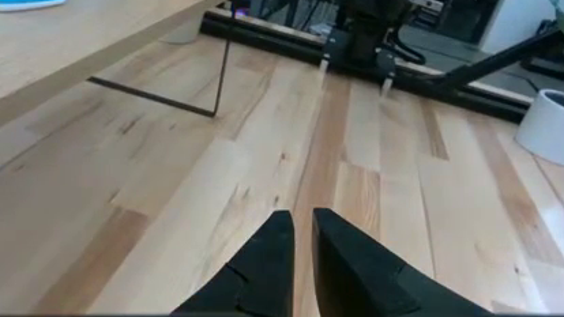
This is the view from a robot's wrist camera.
Prompt: How far away from the viewer does point (478, 17) sit? Answer in cm. No need to be exact. Say it as you would aloud.
Response: four hundred one centimetres

Prompt: Give me the range from the camera to point (258, 222). Answer in cm. No need to be exact. Say it as you would aloud.
Response: thirty-six centimetres

Prompt: What's the depth of point (115, 305) in this frame? Answer in cm. No need to be exact. Say it as you would aloud.
Response: twenty-six centimetres

Prompt: Point (149, 280) is how far from the camera? Answer in cm. No need to be exact. Say it as you would aloud.
Response: twenty-eight centimetres

Prompt: Are the camera and point (423, 120) separated by more than 120 centimetres?
Response: nope

Prompt: Tell which is farther away: point (123, 31) or point (258, 29).
Response: point (258, 29)

